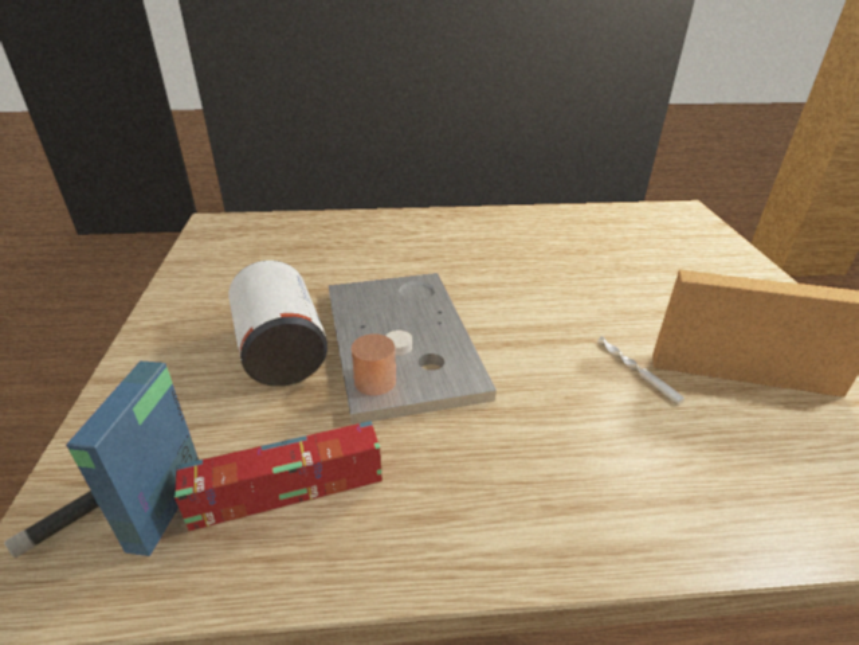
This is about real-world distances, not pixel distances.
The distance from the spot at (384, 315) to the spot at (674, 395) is 28.2 cm.
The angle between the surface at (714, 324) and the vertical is 0 degrees.
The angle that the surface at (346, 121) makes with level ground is 90 degrees.
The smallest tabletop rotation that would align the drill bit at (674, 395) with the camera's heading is 29 degrees.
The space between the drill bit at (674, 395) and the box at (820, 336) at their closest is 1.3 cm.
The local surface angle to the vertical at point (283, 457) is 90 degrees.
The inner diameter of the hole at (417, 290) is 3.9 cm.
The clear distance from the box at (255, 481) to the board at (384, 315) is 3.6 cm.
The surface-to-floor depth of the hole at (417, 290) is 0.4 cm.
